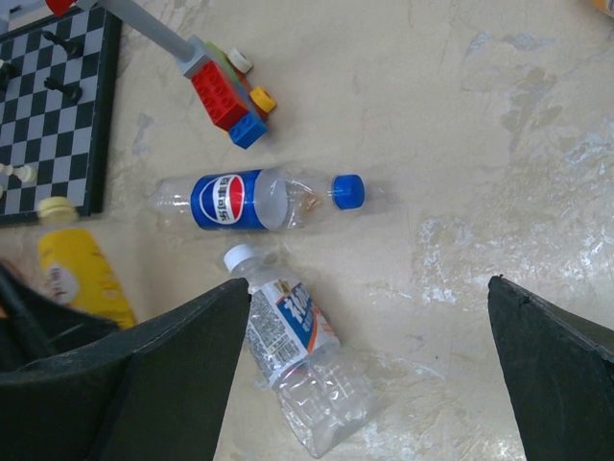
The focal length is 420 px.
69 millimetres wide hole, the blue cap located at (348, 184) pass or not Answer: yes
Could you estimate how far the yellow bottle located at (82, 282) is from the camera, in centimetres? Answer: around 39.4 centimetres
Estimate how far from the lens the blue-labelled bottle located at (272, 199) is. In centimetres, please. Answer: around 37.1 centimetres
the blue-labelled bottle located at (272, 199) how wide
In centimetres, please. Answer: around 5.4 centimetres
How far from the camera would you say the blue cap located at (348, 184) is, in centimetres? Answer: around 35.4 centimetres
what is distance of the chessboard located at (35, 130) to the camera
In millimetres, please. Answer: around 593 millimetres
